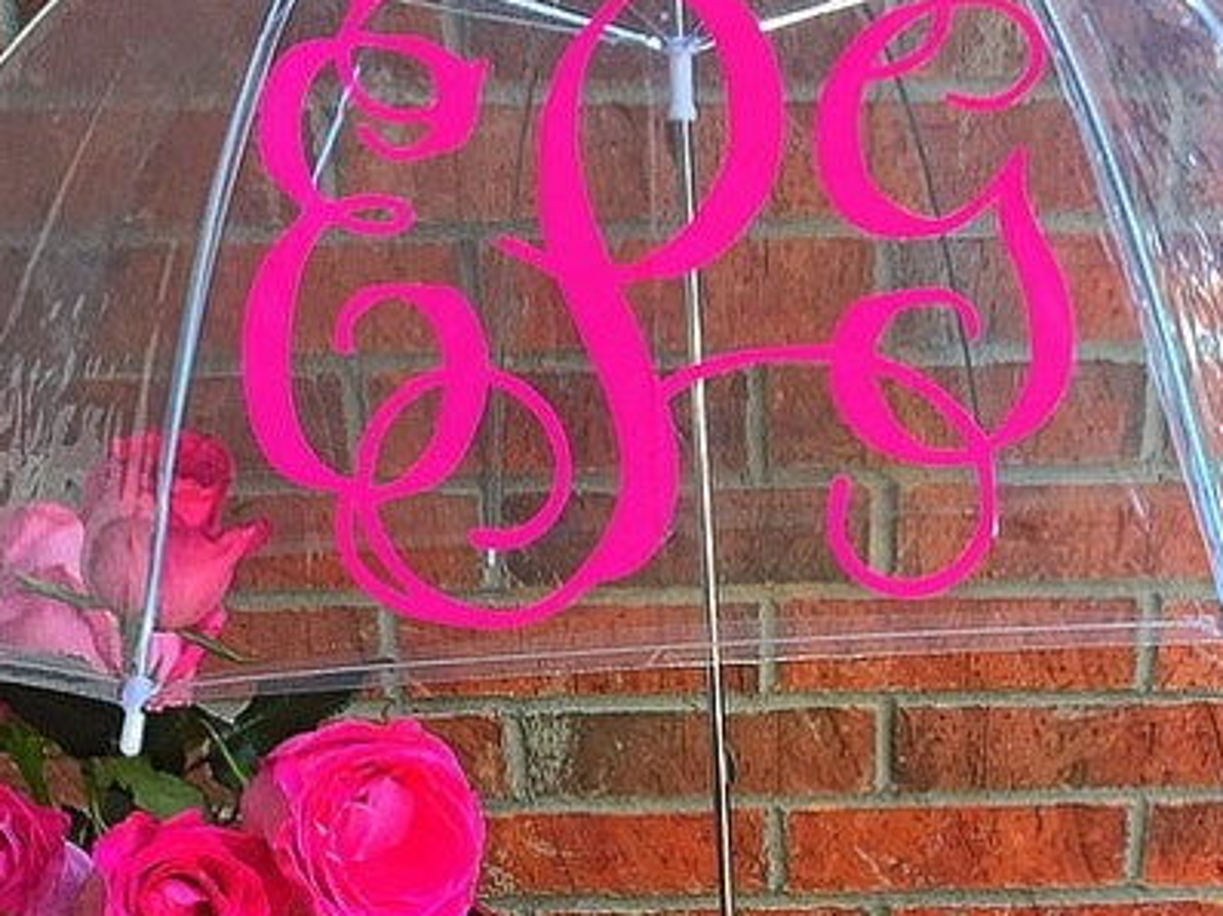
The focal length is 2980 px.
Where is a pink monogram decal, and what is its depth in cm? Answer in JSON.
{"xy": [616, 275], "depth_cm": 107.2}
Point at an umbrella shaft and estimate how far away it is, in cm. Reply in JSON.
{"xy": [711, 643], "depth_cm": 117.9}
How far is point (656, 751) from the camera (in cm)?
157.2
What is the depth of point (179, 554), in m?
1.056
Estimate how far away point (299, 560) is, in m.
1.130
